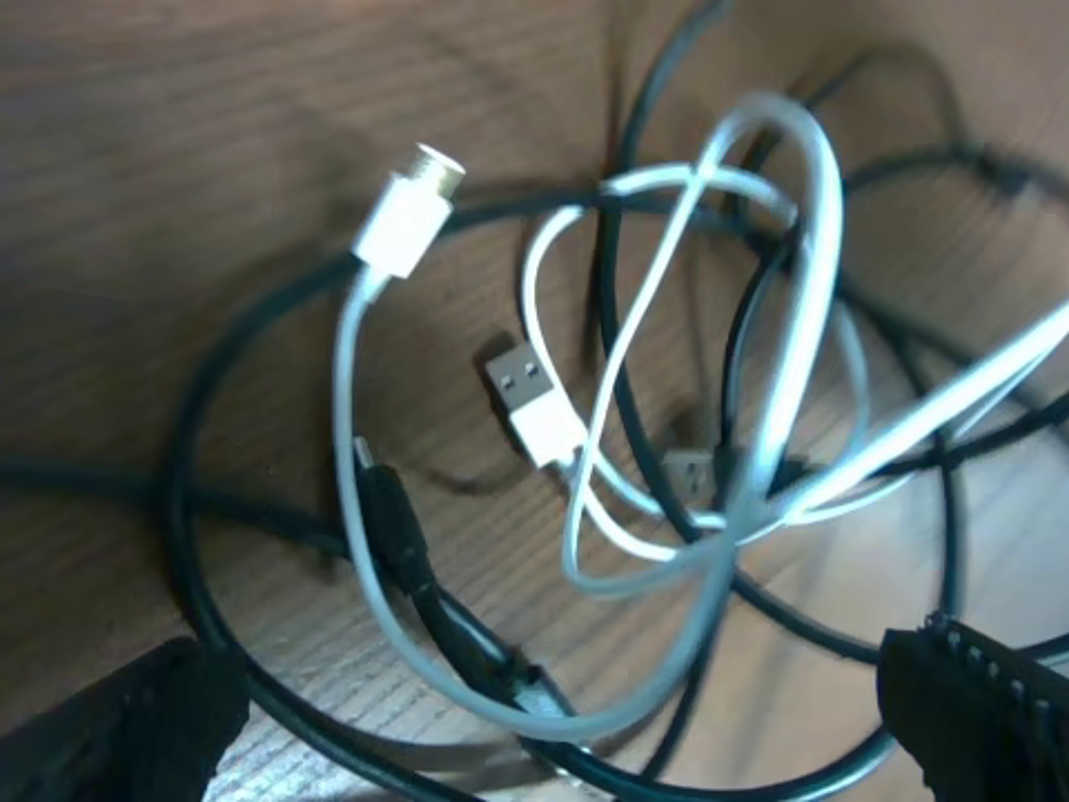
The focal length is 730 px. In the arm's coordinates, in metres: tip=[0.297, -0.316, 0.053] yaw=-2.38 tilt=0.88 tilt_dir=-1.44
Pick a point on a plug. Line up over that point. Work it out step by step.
Plug: at (548, 431)
Spot straight below the gripper: (391, 625)
Error right in the picture ~ 0.034 m
Error up in the picture ~ 0.041 m
Picture right, in the arm's axes = (cos(yaw), sin(yaw)) = (cos(-2.38), sin(-2.38)) = (-0.724, -0.690)
Picture up, in the arm's axes = (-sin(yaw), cos(yaw)) = (0.690, -0.724)
Move = error right * picture right + error up * picture up = 0.034 * (-0.724, -0.690) + 0.041 * (0.690, -0.724) = (0.004, -0.053) m
New position = tip + move = (0.297, -0.316) + (0.004, -0.053) = (0.301, -0.369) m
Distance to move = sqrt(0.004**2 + (-0.053)**2) = 0.053 m
Lined up already (within 0.02 m)? 0.053 >= 0.02, so no
